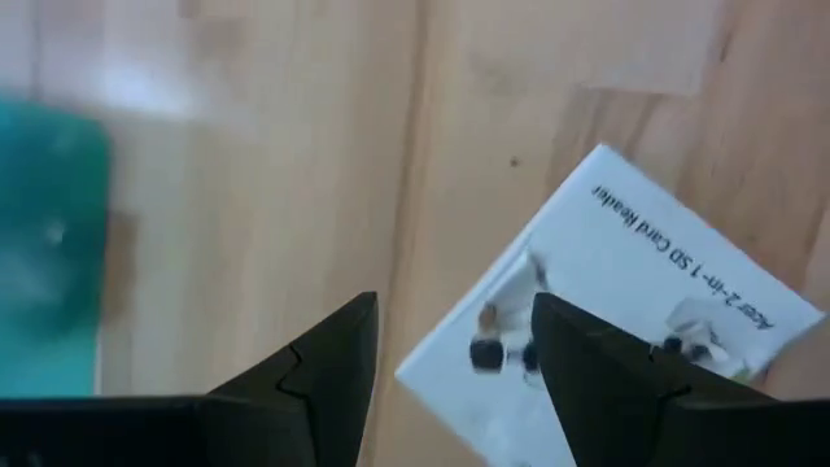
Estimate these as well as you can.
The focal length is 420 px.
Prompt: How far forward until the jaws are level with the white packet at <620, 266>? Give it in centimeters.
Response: approximately 4.0 cm

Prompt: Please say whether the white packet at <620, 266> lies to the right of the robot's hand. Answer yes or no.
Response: yes

